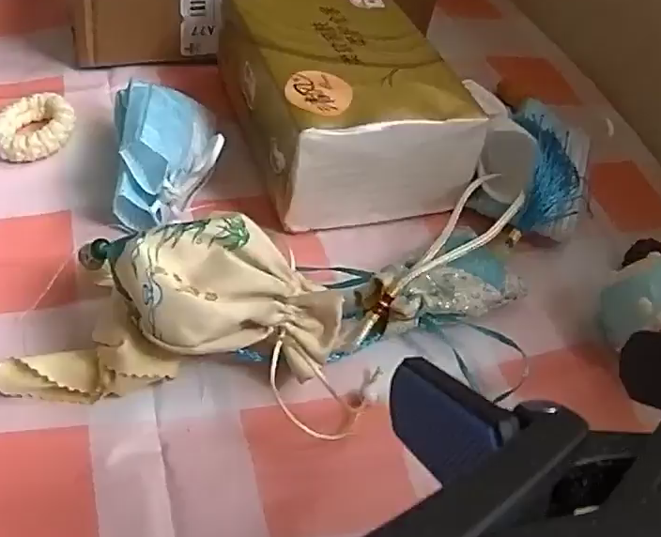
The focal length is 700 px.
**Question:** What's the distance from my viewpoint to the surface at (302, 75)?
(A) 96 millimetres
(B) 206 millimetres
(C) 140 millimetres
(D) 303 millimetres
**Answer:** (D)

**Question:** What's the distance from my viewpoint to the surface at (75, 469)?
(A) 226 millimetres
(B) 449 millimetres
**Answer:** (A)

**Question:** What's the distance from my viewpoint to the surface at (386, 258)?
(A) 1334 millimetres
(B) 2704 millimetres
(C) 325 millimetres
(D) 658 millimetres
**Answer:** (C)

